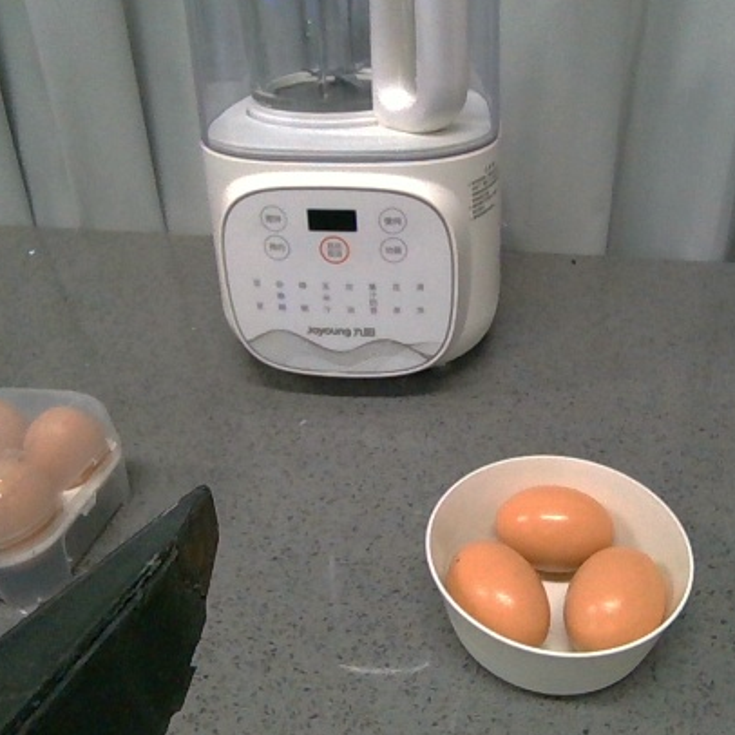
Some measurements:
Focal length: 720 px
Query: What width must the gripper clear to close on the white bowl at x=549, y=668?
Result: 11.9 cm.
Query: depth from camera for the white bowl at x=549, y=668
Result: 29.0 cm.
